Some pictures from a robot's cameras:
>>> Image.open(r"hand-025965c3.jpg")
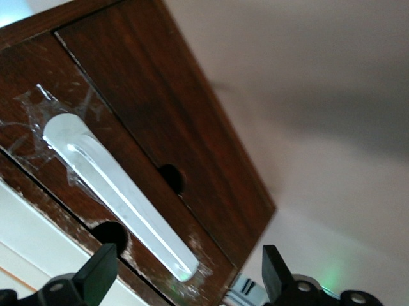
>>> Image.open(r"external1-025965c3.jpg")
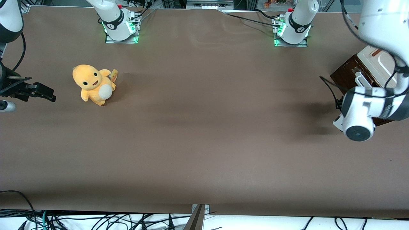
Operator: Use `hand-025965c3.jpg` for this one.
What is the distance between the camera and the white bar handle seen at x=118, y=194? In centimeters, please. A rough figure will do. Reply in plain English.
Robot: The depth is 21 centimetres.
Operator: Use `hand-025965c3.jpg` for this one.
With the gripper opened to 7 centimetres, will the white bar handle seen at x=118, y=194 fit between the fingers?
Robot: Yes.
